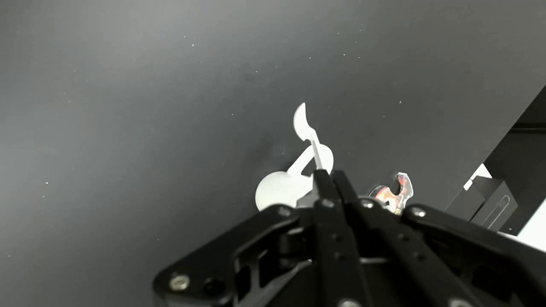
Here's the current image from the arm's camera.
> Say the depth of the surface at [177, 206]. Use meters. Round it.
Approximately 0.39 meters.
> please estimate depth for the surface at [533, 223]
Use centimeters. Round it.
Approximately 85 centimeters.
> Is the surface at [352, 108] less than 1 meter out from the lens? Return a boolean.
True
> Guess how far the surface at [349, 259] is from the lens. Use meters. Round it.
Approximately 0.09 meters.
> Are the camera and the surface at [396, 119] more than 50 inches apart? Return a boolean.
False
